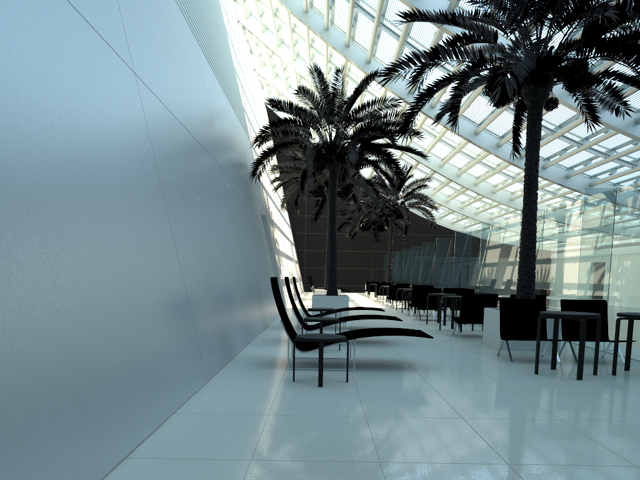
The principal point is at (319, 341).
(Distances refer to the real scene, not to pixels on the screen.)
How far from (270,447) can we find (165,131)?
4.41 meters

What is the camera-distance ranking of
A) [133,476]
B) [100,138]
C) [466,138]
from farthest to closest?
[466,138]
[100,138]
[133,476]

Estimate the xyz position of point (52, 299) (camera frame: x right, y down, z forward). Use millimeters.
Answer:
(-1453, -226, 2957)

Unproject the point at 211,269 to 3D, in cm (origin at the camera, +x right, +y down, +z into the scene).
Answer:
(-148, -99, 746)

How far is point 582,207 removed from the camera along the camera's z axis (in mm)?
9885

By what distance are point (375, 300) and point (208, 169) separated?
19189 millimetres

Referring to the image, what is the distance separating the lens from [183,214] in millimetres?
6459

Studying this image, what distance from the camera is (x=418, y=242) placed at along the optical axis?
39290 mm

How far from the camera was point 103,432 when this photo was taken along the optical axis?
10.6 feet

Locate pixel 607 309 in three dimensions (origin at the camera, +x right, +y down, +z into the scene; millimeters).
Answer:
(4723, -520, 8941)

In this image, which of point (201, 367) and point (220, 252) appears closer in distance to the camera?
point (201, 367)

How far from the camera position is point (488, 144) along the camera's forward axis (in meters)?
20.4

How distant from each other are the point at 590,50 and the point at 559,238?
3.52 metres

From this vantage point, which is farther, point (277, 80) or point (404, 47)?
point (277, 80)

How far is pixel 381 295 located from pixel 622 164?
11599 mm

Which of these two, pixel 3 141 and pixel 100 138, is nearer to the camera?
pixel 3 141

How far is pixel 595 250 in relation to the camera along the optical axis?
8849 mm

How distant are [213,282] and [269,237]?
462 inches

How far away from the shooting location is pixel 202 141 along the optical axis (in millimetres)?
8820

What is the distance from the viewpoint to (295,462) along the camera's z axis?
11.4 feet

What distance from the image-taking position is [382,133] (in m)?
13.4

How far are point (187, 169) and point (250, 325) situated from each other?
342cm

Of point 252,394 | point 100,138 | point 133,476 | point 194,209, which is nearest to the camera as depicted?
point 133,476
